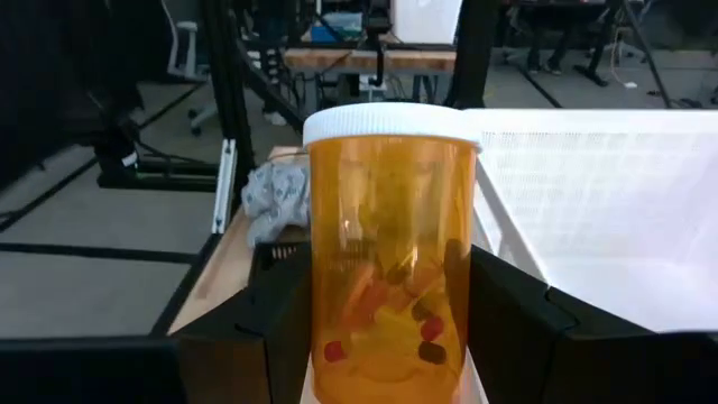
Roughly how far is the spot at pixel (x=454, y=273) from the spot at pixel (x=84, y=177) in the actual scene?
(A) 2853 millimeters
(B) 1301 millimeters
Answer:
A
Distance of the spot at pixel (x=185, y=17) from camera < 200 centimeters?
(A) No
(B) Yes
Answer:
A
